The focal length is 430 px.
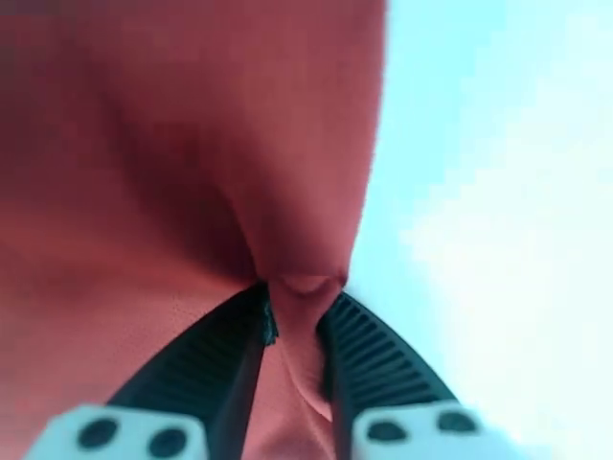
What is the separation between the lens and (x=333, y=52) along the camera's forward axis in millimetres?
104

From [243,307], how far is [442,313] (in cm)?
6.4

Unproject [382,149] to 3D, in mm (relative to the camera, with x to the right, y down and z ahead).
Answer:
(17, -21, 115)

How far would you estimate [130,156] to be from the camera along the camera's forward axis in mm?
115

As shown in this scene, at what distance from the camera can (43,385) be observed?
138 mm

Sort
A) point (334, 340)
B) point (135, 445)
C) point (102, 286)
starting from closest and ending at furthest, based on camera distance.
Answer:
point (135, 445) < point (334, 340) < point (102, 286)

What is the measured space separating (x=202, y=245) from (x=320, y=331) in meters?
0.043

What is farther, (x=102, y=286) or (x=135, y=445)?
(x=102, y=286)

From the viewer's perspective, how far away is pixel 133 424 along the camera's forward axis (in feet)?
0.240

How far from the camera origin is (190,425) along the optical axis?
0.242 feet

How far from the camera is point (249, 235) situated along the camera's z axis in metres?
0.125

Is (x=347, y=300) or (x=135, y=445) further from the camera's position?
(x=347, y=300)

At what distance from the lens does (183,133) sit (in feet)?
0.369

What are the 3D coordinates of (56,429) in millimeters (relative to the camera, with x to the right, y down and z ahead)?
(-43, 33, 71)

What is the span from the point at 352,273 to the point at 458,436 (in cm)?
6.2

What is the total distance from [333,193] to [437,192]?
0.029m

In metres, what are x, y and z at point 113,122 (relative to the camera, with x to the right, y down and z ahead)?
(-0.052, -0.027, 0.110)

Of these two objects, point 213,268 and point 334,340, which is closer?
point 334,340

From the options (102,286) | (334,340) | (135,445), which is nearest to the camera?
(135,445)

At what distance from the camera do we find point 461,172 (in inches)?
4.65

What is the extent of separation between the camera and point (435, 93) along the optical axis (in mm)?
110

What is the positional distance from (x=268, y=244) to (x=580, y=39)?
0.095 m

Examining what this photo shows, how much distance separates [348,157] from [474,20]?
0.143ft
